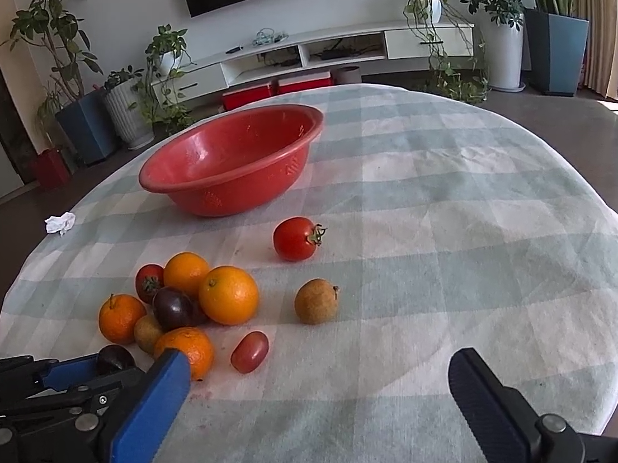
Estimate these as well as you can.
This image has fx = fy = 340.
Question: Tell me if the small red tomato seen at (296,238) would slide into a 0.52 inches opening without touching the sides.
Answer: no

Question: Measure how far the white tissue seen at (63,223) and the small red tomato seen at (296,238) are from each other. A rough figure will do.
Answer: approximately 15 inches

